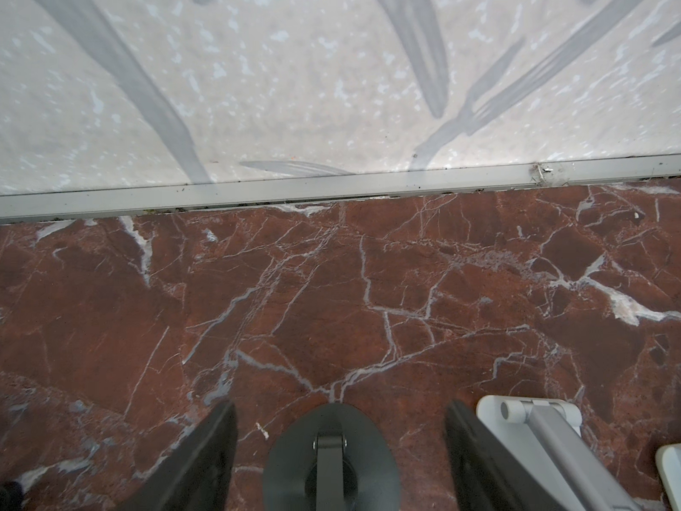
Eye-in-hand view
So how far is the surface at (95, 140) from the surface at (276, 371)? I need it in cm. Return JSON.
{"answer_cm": 21.3}

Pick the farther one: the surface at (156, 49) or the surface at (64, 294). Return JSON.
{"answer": "surface at (64, 294)"}

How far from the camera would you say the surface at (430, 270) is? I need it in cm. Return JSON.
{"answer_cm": 22.6}

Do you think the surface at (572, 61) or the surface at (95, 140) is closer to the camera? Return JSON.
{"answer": "surface at (572, 61)"}

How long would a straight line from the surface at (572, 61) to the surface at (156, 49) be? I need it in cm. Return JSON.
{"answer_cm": 26.2}

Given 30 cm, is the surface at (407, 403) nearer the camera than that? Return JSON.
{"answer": true}

